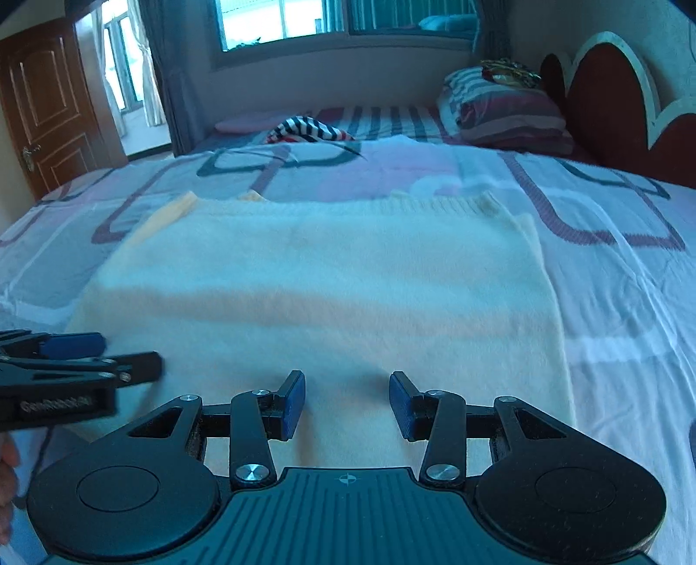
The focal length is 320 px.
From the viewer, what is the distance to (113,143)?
77.41 inches

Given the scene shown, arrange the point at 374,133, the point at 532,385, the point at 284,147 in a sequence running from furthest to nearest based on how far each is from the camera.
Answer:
1. the point at 374,133
2. the point at 284,147
3. the point at 532,385

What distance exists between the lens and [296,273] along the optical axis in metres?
0.229

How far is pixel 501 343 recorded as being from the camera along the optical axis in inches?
7.03

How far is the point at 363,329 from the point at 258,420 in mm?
120

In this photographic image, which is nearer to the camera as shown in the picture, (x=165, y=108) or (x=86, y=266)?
(x=86, y=266)

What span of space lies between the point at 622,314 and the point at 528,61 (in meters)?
1.932

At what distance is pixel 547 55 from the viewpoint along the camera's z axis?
1140mm

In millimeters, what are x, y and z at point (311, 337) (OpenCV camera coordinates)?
(-21, 22, 192)

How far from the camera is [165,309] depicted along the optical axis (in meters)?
0.214

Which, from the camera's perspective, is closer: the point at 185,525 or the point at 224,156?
the point at 185,525

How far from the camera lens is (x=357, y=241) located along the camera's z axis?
0.822ft

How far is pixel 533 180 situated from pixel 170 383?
44.2 centimetres

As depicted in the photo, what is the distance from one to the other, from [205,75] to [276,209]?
2.011 meters

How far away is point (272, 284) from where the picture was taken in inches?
8.76

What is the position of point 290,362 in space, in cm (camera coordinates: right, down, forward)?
(-3.3, 3.6, 18.2)

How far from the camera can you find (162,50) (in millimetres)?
1290

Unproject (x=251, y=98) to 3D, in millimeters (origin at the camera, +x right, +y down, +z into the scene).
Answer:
(-593, -1243, 1653)

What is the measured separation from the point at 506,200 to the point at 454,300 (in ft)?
0.617

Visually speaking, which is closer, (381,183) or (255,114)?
(381,183)

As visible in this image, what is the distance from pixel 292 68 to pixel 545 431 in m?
2.057

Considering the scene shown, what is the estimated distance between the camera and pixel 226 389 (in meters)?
0.172

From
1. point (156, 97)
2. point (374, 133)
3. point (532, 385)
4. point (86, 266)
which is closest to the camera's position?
point (532, 385)
